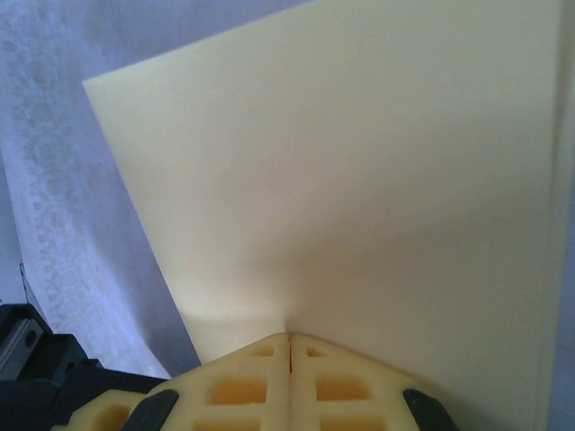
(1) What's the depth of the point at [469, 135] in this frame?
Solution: Depth: 5.3 centimetres.
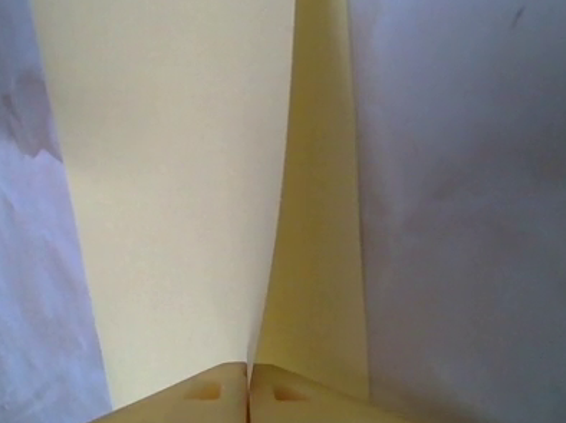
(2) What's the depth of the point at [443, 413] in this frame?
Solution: Depth: 8.3 centimetres.
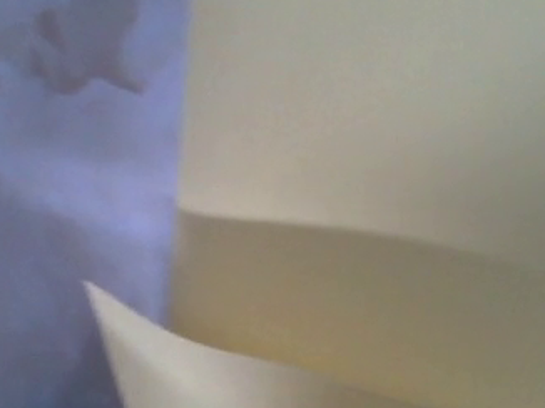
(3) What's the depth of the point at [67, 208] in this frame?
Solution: Depth: 16.0 centimetres.
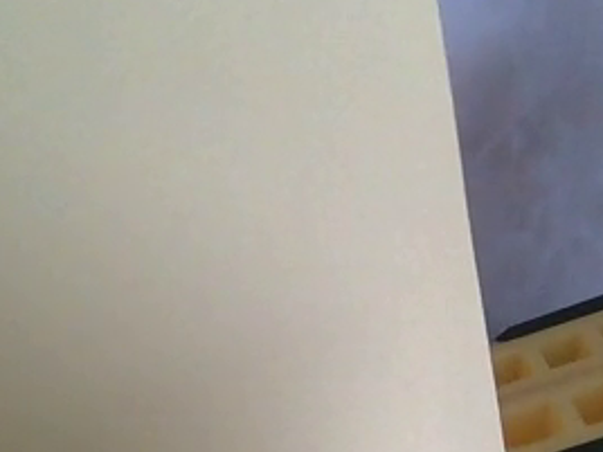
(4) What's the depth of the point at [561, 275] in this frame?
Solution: Depth: 20.1 centimetres.
